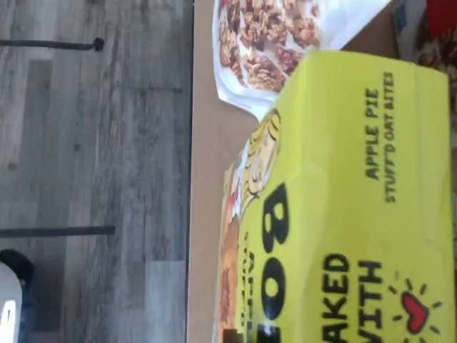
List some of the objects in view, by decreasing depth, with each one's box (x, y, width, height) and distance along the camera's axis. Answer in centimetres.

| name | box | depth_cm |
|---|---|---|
| black metal rod | [0, 37, 104, 14] | 109.4 |
| black metal rod | [0, 226, 115, 13] | 97.2 |
| white granola bag | [212, 0, 178, 121] | 22.2 |

